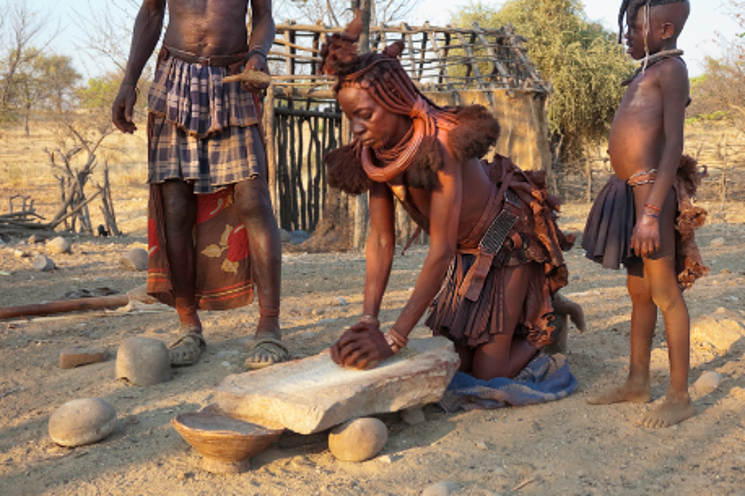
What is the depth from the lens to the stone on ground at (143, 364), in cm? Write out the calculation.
Edges: (115, 361), (170, 361)
Actual span parallel to the image plane ~ 24.3 cm
Span in the image = 170 - 115 = 55 px
Focal length ~ 730 px
Distance from the camera = focal length * actual span / span in the image = 730 * 24.3 / 55 = 322.5 cm
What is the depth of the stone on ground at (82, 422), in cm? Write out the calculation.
Edges: (47, 428), (116, 415)
Actual span parallel to the image plane ~ 25.8 cm
Span in the image = sqrt((116 - 47)**2 + (428 - 415)**2) = 70 px
Distance from the camera = focal length * actual span / span in the image = 730 * 25.8 / 70 = 269.1 cm
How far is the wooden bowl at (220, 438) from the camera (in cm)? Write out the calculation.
Edges: (174, 417), (274, 441)
Actual span parallel to the image plane ~ 33.4 cm
Span in the image = sqrt((274 - 174)**2 + (441 - 417)**2) = 103 px
Distance from the camera = focal length * actual span / span in the image = 730 * 33.4 / 103 = 236.7 cm
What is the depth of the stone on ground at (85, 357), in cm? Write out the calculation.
Edges: (58, 359), (106, 359)
Actual span parallel to the image plane ~ 23.3 cm
Span in the image = 106 - 58 = 48 px
Distance from the camera = focal length * actual span / span in the image = 730 * 23.3 / 48 = 354.4 cm
